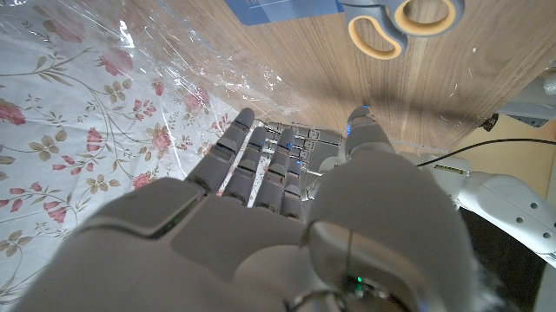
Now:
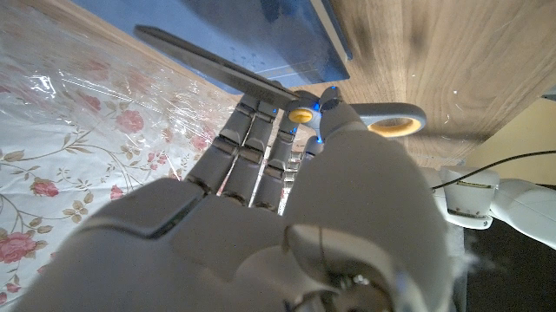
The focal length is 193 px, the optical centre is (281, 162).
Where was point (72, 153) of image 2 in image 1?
[46, 81]
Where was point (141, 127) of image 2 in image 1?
[129, 70]
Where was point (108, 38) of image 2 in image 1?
out of view
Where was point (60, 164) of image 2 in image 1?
[30, 89]
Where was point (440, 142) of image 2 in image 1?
[437, 124]
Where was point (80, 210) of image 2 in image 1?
[49, 147]
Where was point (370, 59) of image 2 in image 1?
out of view
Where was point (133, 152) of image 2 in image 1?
[118, 96]
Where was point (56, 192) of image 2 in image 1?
[23, 121]
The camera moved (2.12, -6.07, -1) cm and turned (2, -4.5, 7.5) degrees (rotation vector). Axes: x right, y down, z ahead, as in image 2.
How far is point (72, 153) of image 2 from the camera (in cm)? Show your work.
In image 1: (46, 81)
Lens distortion: small, but non-square pixels can throw off triangulation
Depth by eye ≈ 45.8 cm
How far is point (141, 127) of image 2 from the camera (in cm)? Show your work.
In image 1: (129, 70)
Lens distortion: small, but non-square pixels can throw off triangulation
Depth by eye ≈ 55.5 cm
